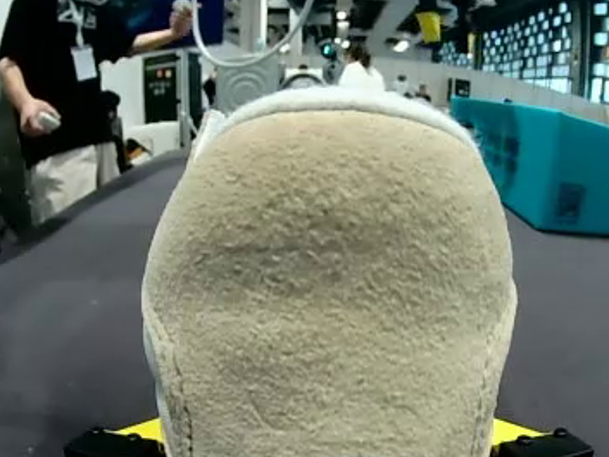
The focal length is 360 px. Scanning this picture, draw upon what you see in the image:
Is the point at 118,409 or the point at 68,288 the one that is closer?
the point at 118,409

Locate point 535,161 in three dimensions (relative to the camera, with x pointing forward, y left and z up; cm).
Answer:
(36.0, -26.7, 8.8)

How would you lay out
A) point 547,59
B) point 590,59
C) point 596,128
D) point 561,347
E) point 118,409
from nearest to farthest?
point 118,409
point 561,347
point 596,128
point 590,59
point 547,59

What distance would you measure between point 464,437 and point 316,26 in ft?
24.055

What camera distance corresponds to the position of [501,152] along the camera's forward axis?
0.444m

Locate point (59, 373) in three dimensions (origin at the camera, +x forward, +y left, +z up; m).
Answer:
(0.160, 0.142, -0.075)

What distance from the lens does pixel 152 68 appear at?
4257 mm

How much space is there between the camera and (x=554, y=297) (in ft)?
0.741

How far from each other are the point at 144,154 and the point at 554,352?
432.7cm

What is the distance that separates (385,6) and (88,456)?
24.960 ft

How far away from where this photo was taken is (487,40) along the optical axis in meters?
6.050

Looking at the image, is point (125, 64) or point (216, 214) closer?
point (216, 214)

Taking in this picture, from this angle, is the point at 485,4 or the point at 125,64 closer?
the point at 125,64

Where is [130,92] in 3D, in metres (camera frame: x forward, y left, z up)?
(4.086, 2.239, 1.814)

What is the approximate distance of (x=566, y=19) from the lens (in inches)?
173.62

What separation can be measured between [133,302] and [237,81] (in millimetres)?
3194

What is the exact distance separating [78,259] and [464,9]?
26.067 ft

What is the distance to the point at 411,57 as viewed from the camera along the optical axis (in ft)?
20.607

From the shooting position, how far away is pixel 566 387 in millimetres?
142

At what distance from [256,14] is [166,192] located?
5830mm

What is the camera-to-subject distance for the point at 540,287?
0.241m

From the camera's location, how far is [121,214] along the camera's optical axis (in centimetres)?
42.0

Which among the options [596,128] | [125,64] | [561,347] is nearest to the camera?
[561,347]
